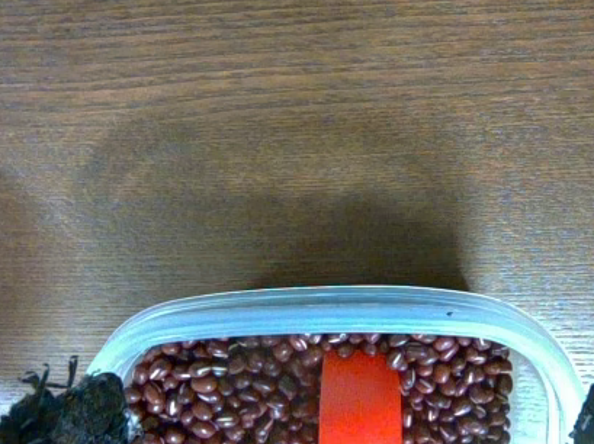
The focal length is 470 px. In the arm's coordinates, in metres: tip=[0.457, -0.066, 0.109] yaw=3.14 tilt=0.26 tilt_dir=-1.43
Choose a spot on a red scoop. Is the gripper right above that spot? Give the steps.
Red scoop: at (360, 399)
Going straight down, the gripper lands at: (364, 322)
Gap right in the picture: about -0.002 m
Gap up in the picture: about -0.035 m
Picture right, in the arm's axes = (cos(yaw), sin(yaw)) = (cos(3.14), sin(3.14)) = (-1.000, 0.002)
Picture up, in the arm's axes = (-sin(yaw), cos(yaw)) = (-0.002, -1.000)
Move = gap right * picture right + gap up * picture up = -0.002 * (-1.000, 0.002) + (-0.035) * (-0.002, -1.000) = (0.002, 0.035) m
Target = tip + move = (0.457, -0.066) + (0.002, 0.035) = (0.459, -0.031) m
Length of the move = sqrt(0.002^2 + 0.035^2) = 0.035 m
Lined up (within 0.02 m)? 0.035 >= 0.02, so no
